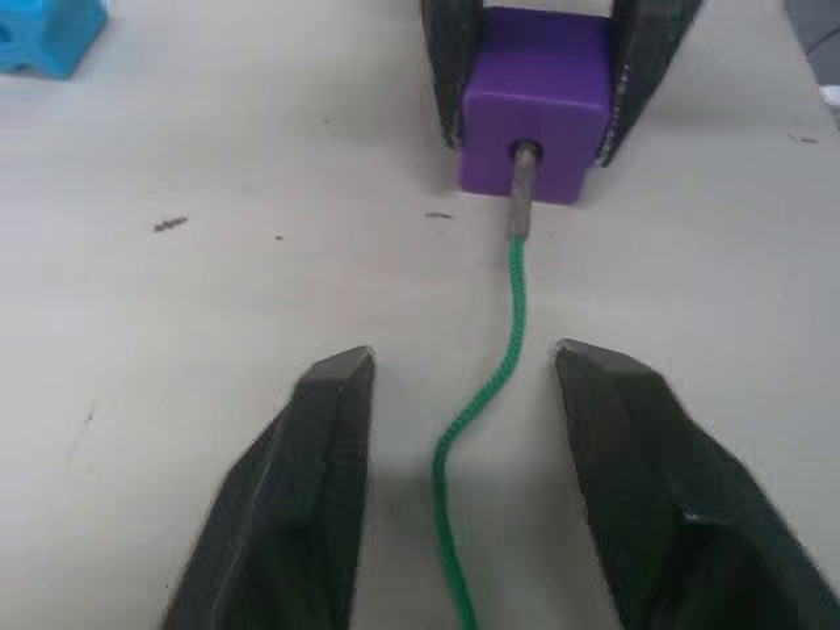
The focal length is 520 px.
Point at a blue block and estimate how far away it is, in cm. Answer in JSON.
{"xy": [47, 36], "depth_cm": 13.4}
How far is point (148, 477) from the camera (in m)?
0.093
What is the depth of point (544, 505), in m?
0.090
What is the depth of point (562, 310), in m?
0.107
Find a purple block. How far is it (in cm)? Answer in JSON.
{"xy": [541, 85], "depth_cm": 9.7}
